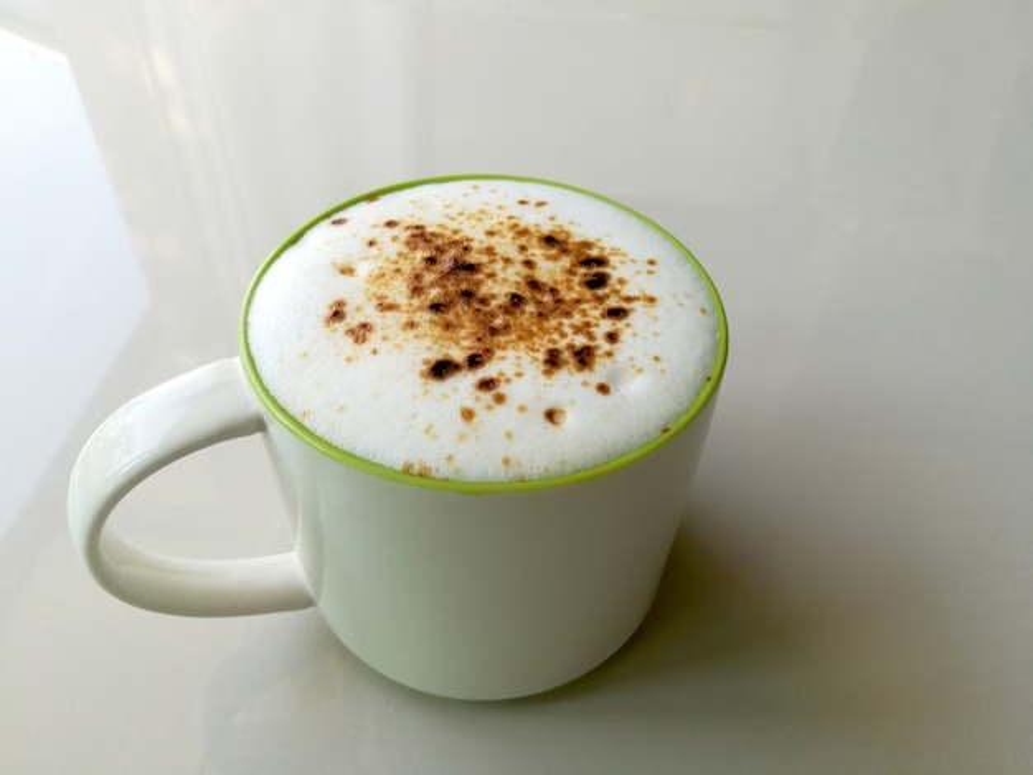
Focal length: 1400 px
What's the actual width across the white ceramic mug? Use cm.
8.9 cm.

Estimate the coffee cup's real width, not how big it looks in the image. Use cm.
9.7 cm.

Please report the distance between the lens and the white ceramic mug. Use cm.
24.8 cm.

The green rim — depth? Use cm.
23.6 cm.

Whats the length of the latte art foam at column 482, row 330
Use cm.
8.8 cm.

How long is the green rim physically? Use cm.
8.5 cm.

